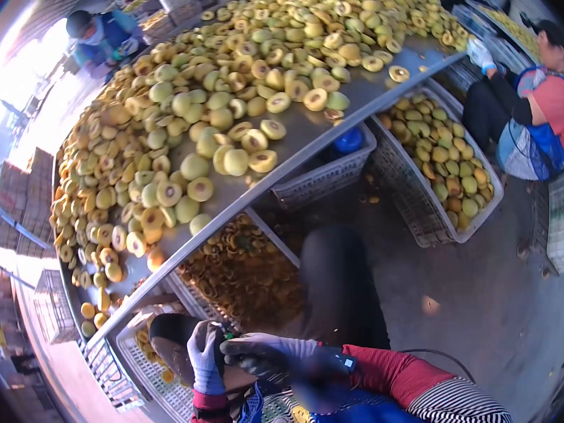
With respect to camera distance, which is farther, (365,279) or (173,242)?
(173,242)

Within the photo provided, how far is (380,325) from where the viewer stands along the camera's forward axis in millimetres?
370

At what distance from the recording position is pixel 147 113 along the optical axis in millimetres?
491

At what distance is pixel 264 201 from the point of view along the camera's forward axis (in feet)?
2.736

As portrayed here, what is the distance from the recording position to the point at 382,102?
0.447m

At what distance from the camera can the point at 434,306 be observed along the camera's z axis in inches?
25.97

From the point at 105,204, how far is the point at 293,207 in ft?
2.239

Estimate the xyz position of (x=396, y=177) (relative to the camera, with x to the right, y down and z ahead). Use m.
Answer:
(0.415, -0.125, 0.701)

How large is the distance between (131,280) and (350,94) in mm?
855

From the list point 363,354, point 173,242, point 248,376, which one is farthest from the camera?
point 173,242

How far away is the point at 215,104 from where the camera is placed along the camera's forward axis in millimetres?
511

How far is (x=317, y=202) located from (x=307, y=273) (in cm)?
47.7

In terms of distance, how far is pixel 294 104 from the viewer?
0.525 metres

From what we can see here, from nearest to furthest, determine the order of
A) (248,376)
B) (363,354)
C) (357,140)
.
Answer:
1. (363,354)
2. (248,376)
3. (357,140)

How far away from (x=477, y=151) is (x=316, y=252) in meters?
0.747

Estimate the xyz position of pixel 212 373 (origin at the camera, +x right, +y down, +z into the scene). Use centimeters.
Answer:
(-11.9, 27.0, 27.3)

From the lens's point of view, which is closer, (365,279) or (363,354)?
(363,354)

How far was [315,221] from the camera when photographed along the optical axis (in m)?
0.850

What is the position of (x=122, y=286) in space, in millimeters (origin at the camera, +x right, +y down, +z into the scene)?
(-475, 216, 483)

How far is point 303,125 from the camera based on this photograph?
0.532 meters

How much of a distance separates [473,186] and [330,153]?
520 mm

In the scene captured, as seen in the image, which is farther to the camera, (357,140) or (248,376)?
(357,140)

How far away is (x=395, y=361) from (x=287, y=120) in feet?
1.935
